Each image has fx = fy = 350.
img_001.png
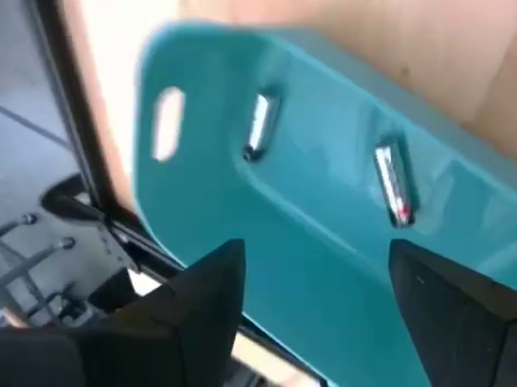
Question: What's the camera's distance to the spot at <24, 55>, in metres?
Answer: 2.113 m.

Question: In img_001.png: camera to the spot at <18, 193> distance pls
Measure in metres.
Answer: 3.514 m.

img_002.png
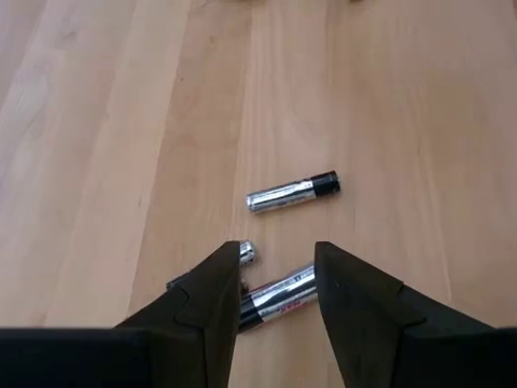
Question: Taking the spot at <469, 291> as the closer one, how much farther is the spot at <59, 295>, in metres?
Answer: 0.042 m.

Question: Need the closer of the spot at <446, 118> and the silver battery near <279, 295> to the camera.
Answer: The silver battery near <279, 295>.

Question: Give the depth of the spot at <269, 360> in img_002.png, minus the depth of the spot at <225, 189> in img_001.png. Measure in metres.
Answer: -0.109 m.

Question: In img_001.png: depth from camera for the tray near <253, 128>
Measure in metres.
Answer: 0.217 m.

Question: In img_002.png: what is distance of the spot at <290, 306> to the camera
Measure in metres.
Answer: 0.140 m.

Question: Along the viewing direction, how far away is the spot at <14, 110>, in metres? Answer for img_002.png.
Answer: 0.245 m.

